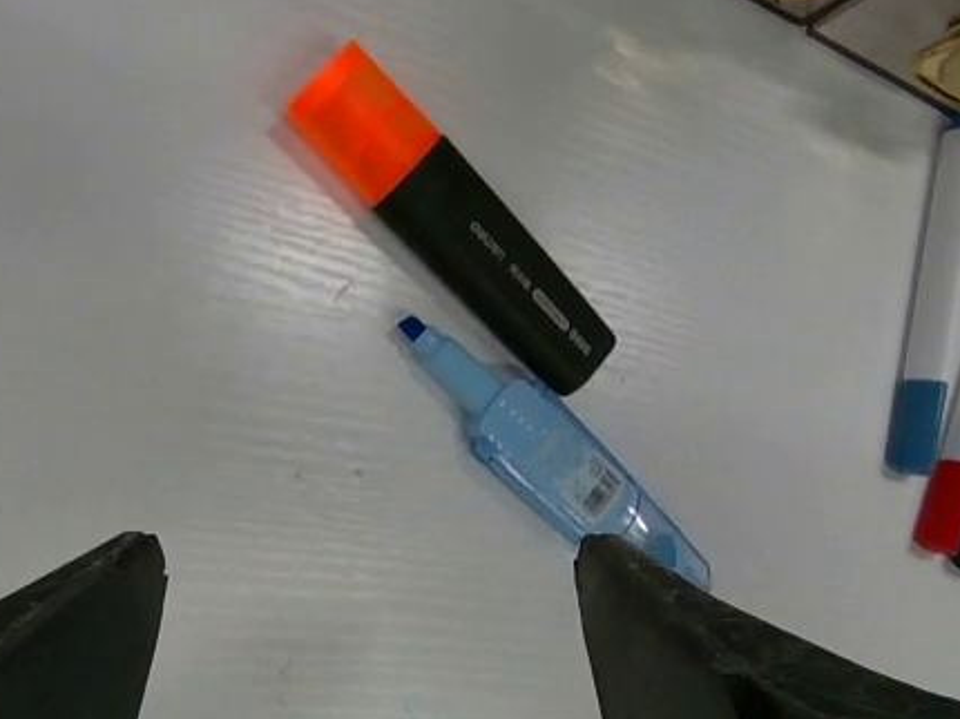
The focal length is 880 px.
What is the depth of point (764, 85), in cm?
26.9
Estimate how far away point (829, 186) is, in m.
0.277
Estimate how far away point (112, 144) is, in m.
0.207
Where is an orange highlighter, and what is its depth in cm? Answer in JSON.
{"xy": [452, 219], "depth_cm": 21.9}
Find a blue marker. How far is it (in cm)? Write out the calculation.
Pixel: (563, 454)
Opposite edges: (514, 493), (582, 425)
Size in the image = sqrt((582 - 514)^2 + (493 - 425)^2) = 96 px
Actual size ≈ 2.6 cm
Depth = focal length * actual size / size in the image = 880 * 2.6 / 96 = 23.8 cm
